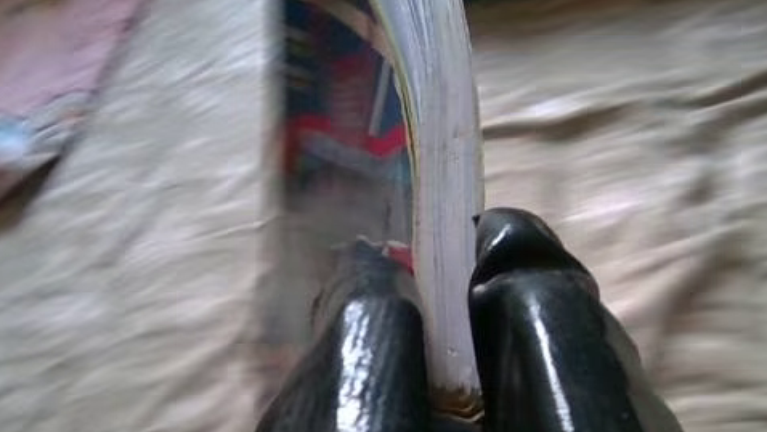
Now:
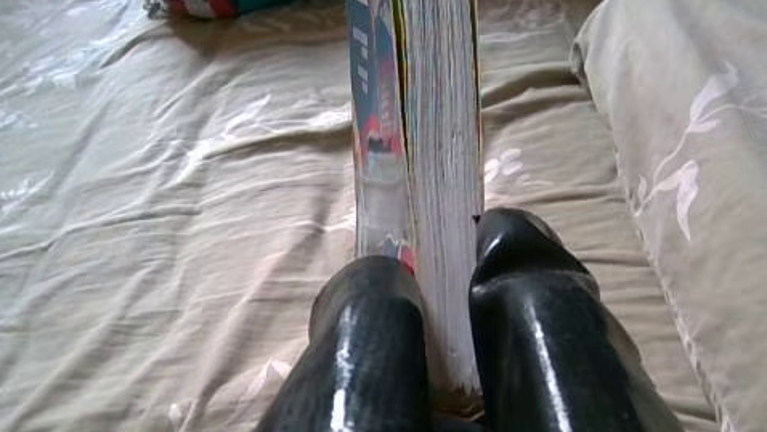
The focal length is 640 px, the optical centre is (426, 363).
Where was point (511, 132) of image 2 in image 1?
[753, 128]
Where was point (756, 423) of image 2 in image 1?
out of view
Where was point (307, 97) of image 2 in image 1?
[518, 86]
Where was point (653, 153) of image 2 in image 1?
out of view
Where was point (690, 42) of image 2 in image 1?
out of view
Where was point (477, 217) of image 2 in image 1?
on the gripper
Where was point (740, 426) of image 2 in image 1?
out of view
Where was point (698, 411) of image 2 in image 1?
out of view
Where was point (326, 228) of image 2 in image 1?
[561, 220]
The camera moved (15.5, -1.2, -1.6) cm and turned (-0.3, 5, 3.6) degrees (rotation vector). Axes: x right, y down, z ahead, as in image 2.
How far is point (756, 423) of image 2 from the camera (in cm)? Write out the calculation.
In image 1: out of view, so can't triangulate
Estimated depth ≈ 34.7 cm
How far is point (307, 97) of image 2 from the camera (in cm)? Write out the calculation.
In image 1: (518, 86)
Lens distortion: small
Without the rotation = (518, 86) rotated by (0.3, -5, -3.6) degrees = (444, 81)
Disparity in x = 444 - 307 = 137 px
Pixels from centre = 444 - 426 = 18 px
Depth = (focal length × move right - pixels from centre × move ahead) / disparity = (640 × 15.5 - 18 × (-1.6)) / 137 = (9920 - (-28.8)) / 137 = 9948.8 / 137 = 72.6 cm
